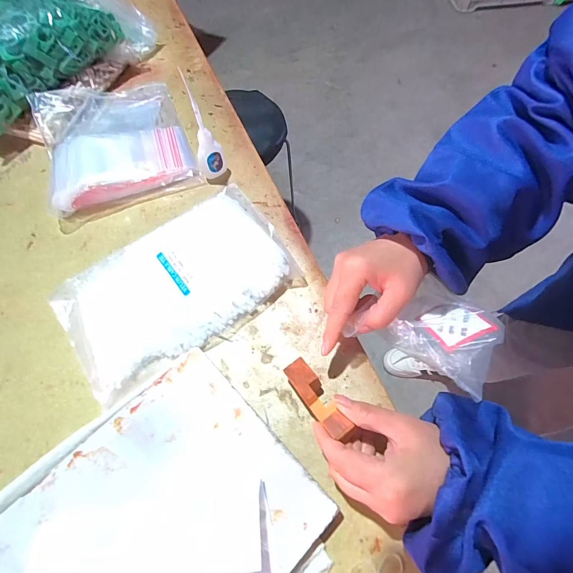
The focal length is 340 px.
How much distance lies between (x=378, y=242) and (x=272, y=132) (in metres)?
0.686

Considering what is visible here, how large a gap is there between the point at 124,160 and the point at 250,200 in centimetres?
16.7

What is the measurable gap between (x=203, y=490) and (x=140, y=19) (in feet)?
2.270

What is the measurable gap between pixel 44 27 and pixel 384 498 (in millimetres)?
678

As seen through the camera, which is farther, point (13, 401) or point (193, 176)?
point (193, 176)

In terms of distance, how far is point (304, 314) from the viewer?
34.9cm

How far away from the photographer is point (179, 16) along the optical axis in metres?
0.622

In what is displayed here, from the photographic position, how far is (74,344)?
0.349 meters

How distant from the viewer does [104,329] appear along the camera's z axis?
0.352 meters

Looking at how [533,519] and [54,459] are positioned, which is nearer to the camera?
[533,519]

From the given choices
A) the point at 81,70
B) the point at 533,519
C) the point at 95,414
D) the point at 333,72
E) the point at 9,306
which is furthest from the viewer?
the point at 333,72

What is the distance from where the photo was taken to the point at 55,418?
31.8 cm

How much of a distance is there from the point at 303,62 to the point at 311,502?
1.968 metres

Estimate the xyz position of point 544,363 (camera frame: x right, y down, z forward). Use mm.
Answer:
(449, 133, 586)

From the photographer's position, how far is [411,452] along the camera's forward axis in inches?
9.26

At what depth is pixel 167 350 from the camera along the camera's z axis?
331 mm

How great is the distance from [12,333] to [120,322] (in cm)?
11.8

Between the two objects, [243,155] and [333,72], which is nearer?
[243,155]

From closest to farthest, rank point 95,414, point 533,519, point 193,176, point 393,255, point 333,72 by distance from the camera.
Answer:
point 533,519, point 393,255, point 95,414, point 193,176, point 333,72

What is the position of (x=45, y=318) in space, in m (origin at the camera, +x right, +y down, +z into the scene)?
(-0.259, 0.034, 0.363)

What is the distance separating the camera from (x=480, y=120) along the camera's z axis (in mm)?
297

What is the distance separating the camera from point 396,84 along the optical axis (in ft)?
5.298

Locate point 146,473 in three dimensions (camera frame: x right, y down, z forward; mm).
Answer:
(-112, 149, 269)
